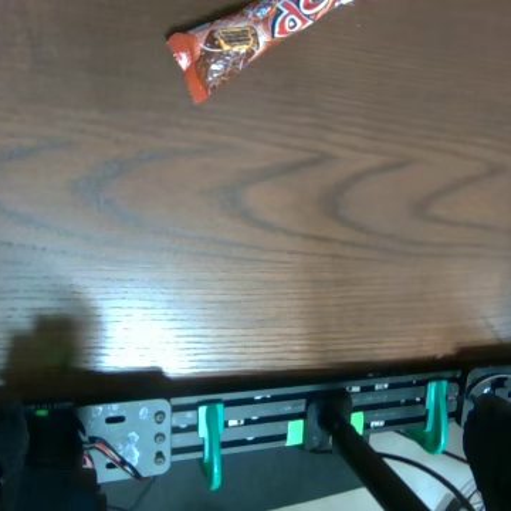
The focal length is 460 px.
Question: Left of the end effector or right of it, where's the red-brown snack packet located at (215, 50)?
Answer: left

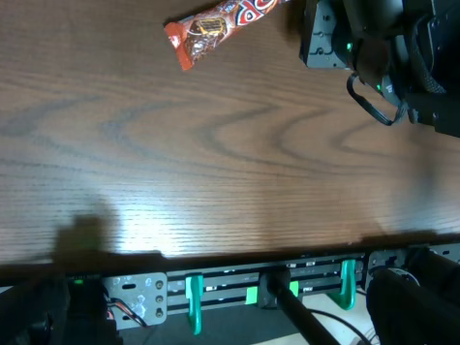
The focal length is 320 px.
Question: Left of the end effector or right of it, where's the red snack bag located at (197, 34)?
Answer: left

